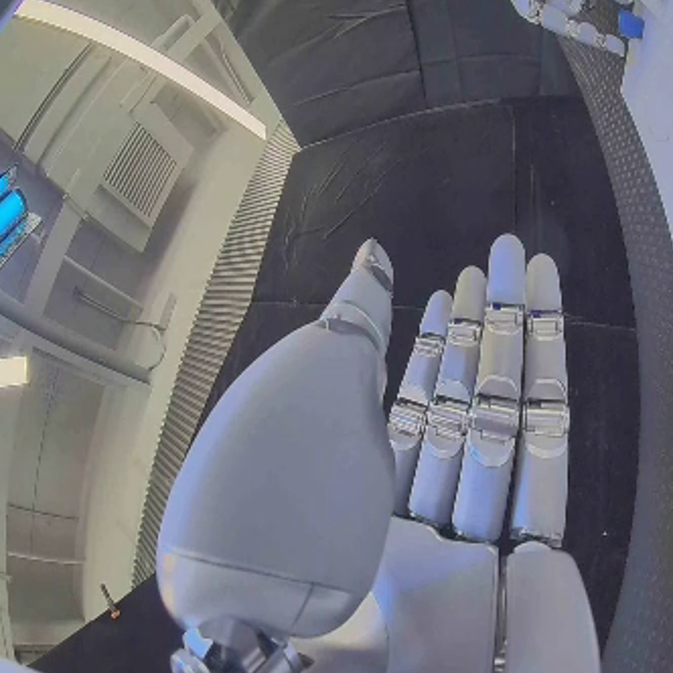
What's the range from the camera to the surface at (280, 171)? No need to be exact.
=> approx. 1.5 m
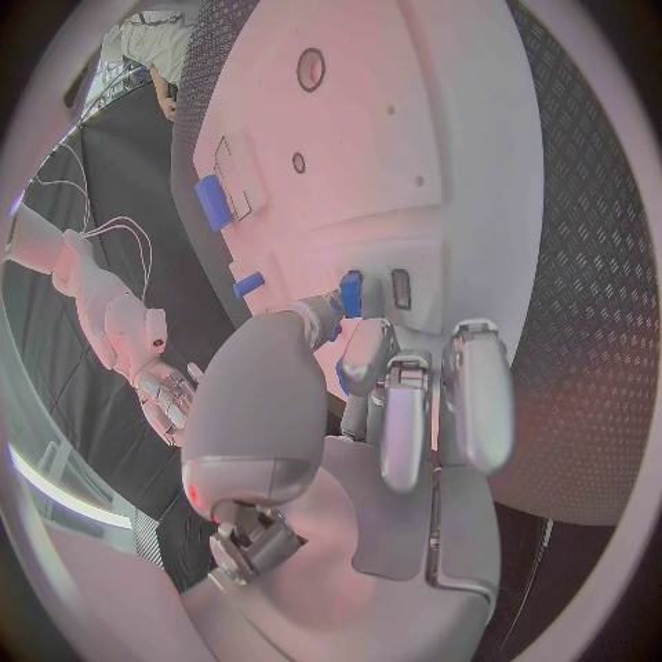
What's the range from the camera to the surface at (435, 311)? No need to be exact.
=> approx. 0.1 m
